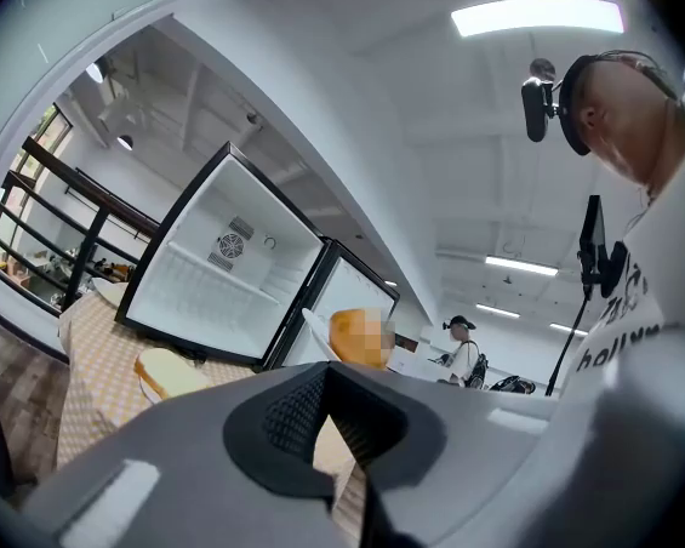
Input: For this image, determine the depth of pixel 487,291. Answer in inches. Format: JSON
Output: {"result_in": 177.6}
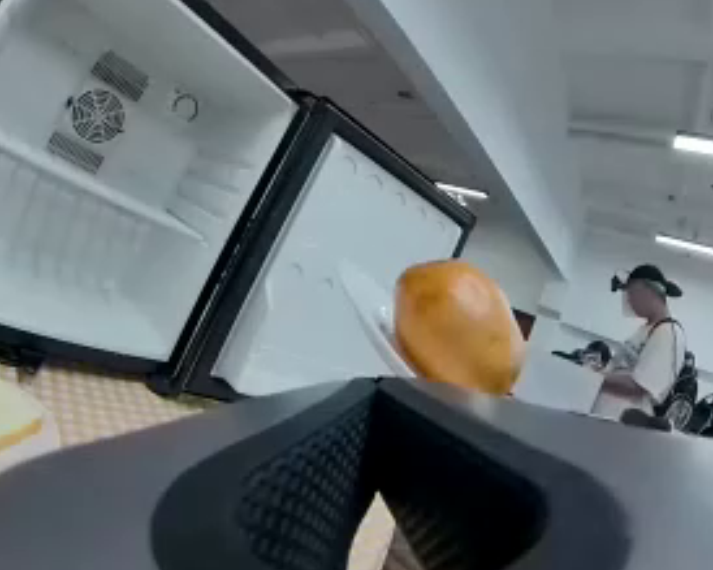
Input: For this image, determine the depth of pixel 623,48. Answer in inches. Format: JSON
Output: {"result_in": 97.7}
